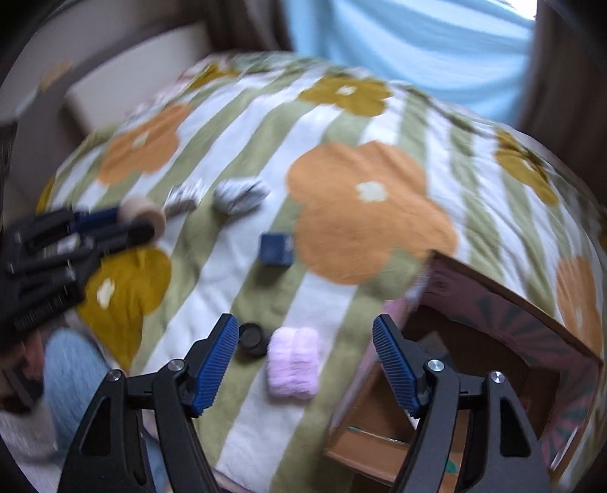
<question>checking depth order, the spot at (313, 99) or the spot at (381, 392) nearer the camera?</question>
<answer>The closer one is the spot at (381, 392).</answer>
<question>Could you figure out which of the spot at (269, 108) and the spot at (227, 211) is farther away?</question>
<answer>It's the spot at (269, 108).</answer>
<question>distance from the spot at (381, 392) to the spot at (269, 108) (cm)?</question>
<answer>Looks like 55.5 centimeters.</answer>
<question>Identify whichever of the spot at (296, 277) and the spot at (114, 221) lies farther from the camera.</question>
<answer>Probably the spot at (296, 277).</answer>
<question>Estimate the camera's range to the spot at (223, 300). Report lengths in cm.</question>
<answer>It's roughly 29.4 centimeters from the lens.</answer>
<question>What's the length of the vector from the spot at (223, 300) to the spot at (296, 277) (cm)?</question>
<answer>Approximately 10.2 centimeters.</answer>
